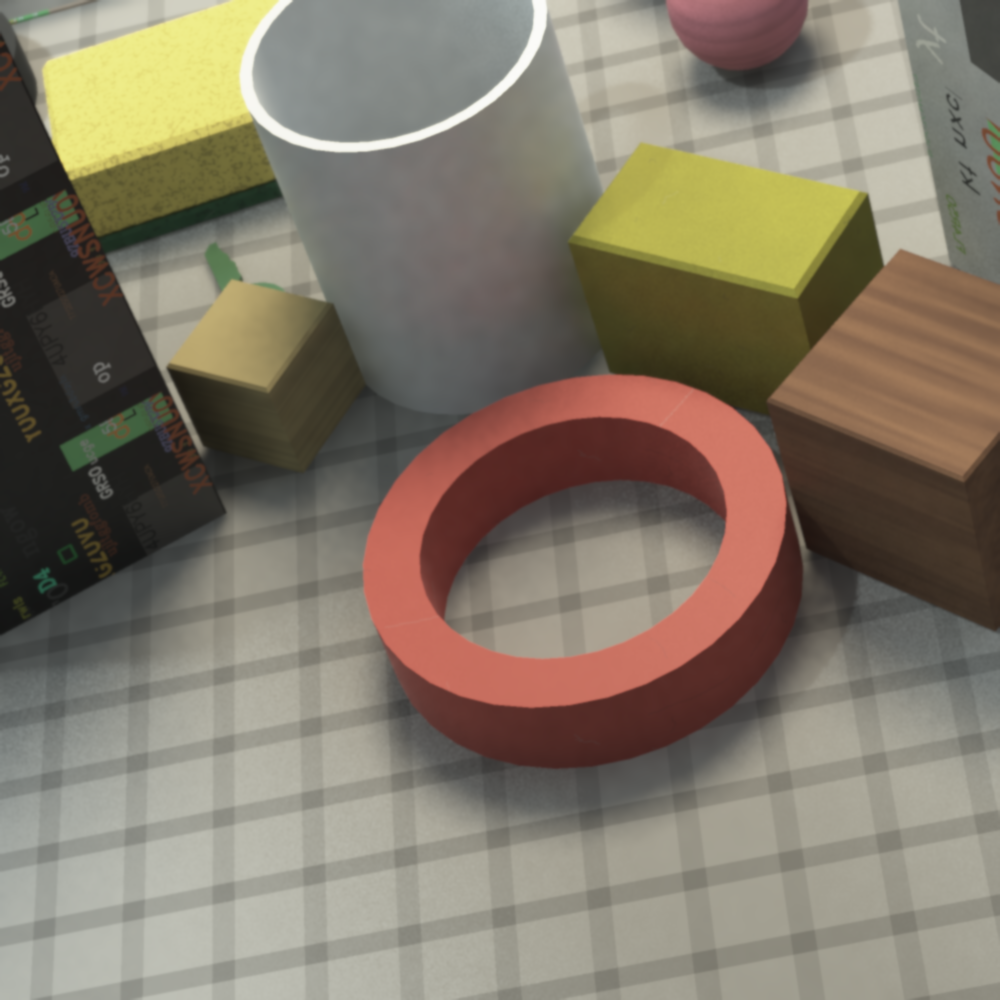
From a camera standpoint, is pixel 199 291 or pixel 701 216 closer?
pixel 701 216

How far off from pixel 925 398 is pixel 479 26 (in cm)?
17.9

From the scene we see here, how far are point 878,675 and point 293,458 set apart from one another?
0.174 m

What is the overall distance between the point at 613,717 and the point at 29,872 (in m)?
0.149

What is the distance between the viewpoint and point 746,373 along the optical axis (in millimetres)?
791

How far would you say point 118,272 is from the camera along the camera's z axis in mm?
901

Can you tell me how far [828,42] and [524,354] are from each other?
0.147m

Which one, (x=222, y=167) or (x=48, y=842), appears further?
(x=222, y=167)

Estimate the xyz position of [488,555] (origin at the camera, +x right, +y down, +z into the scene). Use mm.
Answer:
(-3, 14, 793)

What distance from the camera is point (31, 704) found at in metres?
0.798

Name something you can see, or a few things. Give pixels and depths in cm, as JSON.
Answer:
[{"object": "cube", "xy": [267, 375], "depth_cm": 80.8}, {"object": "sponge", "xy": [161, 125], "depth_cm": 88.8}]

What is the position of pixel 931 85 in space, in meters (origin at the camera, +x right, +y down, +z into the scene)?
(0.105, -0.101, 0.768)

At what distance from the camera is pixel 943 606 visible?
0.744 m

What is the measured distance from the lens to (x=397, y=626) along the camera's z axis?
0.753 meters

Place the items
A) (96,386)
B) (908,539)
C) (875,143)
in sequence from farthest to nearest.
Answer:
(875,143) → (96,386) → (908,539)

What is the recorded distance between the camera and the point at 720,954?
27.46 inches

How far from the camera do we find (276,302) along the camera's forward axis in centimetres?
82.6

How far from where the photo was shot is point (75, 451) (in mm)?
789
